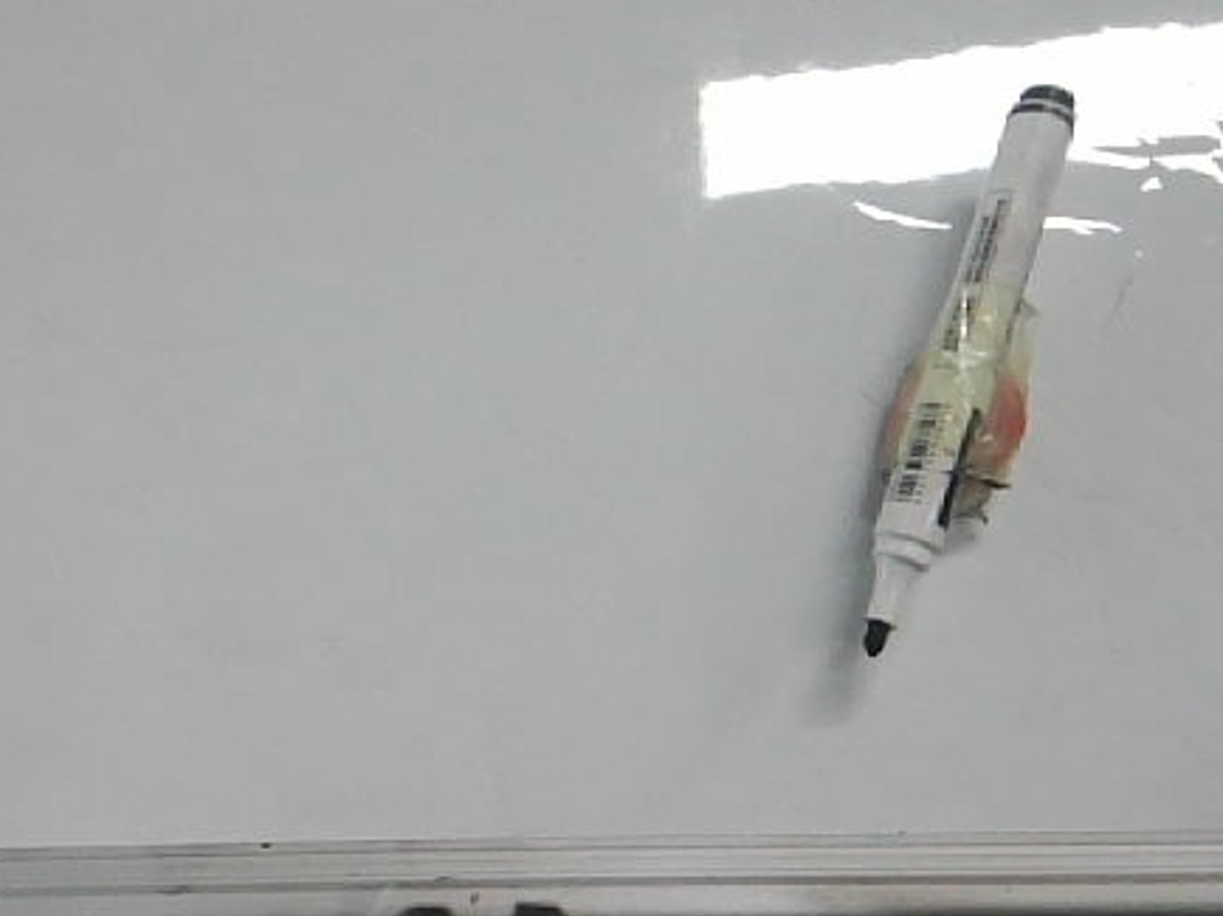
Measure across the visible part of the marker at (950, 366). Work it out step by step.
Real span: about 1.7 cm
Edge pixels: (921, 356), (998, 383)
Span in pixels = sqrt((998 - 921)^2 + (383 - 356)^2) = 82 px
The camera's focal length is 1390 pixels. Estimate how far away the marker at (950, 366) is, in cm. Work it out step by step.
Distance from the camera = focal length * real span / span in pixels = 1390 * 1.7 / 82 = 28.8 cm
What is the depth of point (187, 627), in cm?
32.9
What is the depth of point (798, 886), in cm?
30.5
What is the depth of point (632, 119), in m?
0.351
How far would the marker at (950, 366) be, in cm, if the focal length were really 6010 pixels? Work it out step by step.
Distance from the camera = focal length * real span / span in pixels = 6010 * 1.7 / 82 = 124.6 cm
